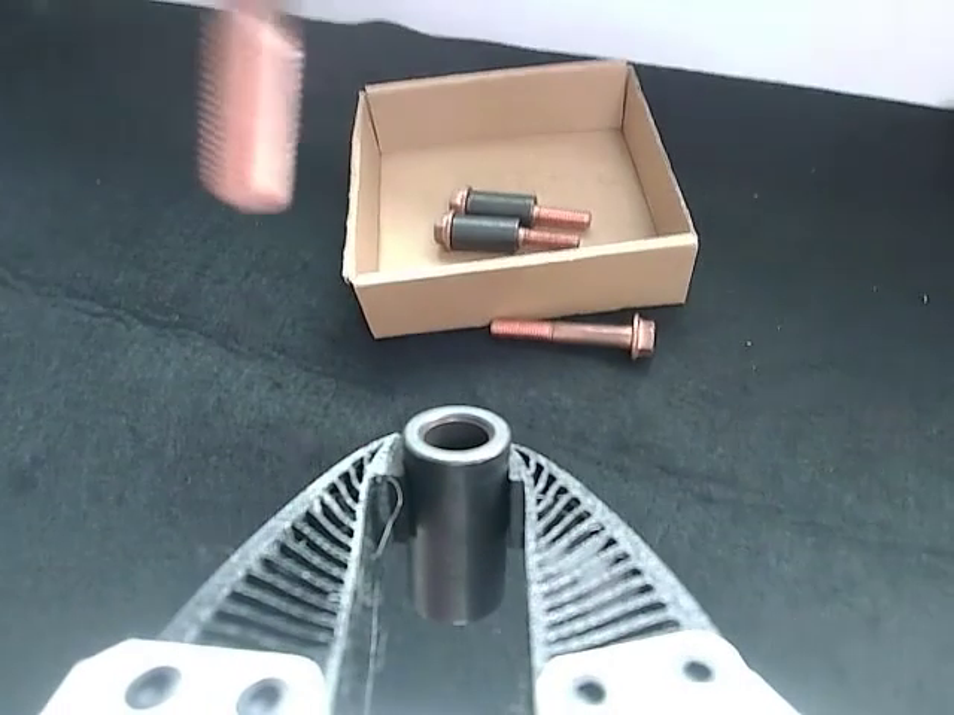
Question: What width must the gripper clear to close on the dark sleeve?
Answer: Around 1.8 centimeters.

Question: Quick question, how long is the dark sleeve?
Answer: Around 4.1 centimeters.

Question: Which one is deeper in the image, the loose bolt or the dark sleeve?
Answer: The loose bolt.

